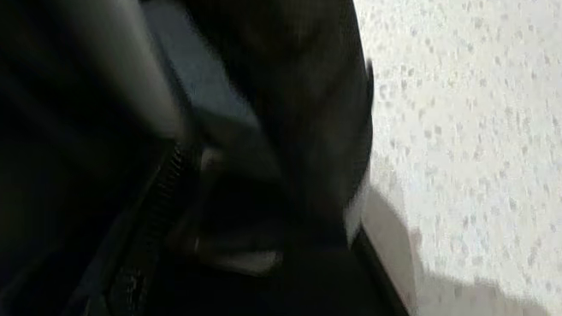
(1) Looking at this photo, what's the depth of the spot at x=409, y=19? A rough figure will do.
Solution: Maybe 28 cm.
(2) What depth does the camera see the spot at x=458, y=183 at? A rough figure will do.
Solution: The spot at x=458, y=183 sits about 24 cm away.
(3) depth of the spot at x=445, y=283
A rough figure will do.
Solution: 21 cm.
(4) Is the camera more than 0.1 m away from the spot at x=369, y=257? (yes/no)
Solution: Yes
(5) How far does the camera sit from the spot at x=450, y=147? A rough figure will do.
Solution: Estimated at 24 cm.
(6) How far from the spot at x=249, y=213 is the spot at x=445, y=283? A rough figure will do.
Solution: Estimated: 10 cm.
